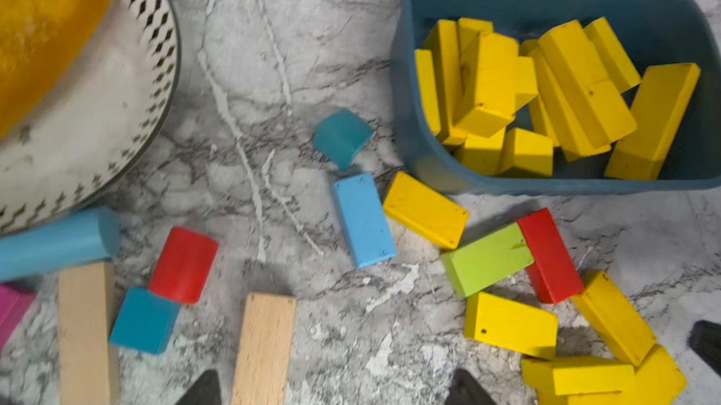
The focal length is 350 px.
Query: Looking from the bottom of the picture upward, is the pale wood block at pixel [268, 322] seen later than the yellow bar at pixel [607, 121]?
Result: no
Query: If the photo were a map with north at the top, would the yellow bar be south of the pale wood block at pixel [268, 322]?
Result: no
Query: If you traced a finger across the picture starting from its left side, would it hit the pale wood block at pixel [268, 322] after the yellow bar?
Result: no
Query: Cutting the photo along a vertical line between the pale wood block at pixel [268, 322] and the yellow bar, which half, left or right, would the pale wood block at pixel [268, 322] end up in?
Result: left
